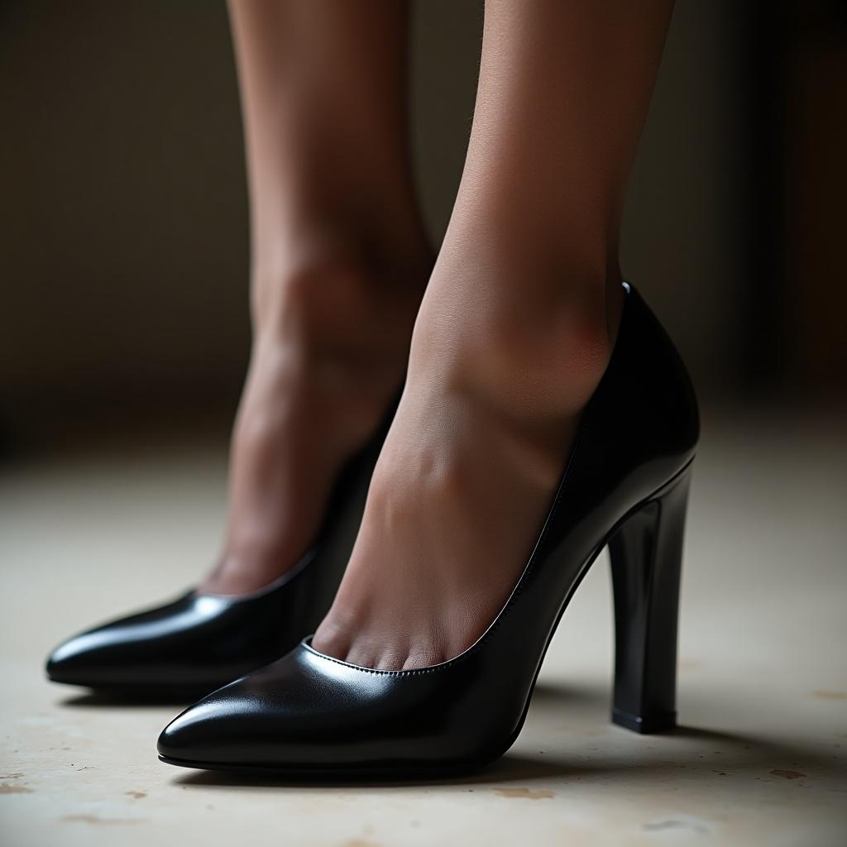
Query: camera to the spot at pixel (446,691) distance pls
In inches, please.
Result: around 25.1in
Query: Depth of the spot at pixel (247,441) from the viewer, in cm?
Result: around 79.0cm
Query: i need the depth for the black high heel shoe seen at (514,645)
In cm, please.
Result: around 65.1cm
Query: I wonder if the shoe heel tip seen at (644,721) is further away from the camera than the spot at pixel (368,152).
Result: no
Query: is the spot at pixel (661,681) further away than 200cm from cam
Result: no
